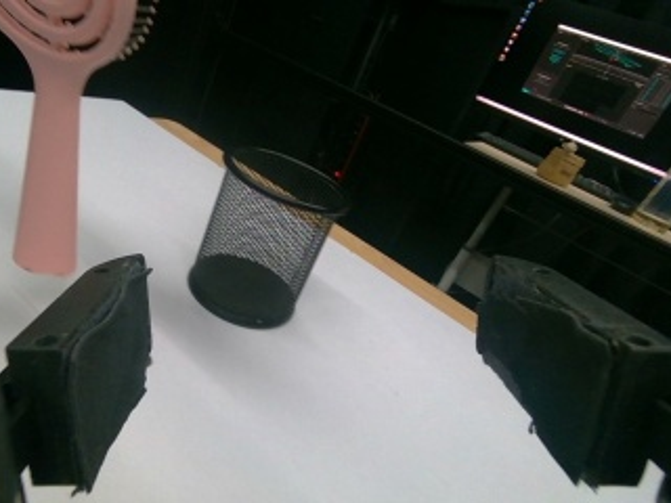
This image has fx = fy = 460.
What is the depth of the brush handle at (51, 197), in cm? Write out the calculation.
Physical span ≈ 9.4 cm
Endpoints: (43, 271), (65, 73)
Span in pixels = √((65 − 43)² + (271 − 73)²) = 199 px
Depth = focal length × physical span / span in pixels = 460 × 9.4 / 199 = 21.7 cm
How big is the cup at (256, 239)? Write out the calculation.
Physical span ≈ 12.5 cm
Endpoints: (218, 316), (296, 160)
Span in pixels = √((296 − 218)² + (316 − 160)²) = 174 px
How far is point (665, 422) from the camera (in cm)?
6.0
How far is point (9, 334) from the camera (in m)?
0.233
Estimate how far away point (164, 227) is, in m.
0.387
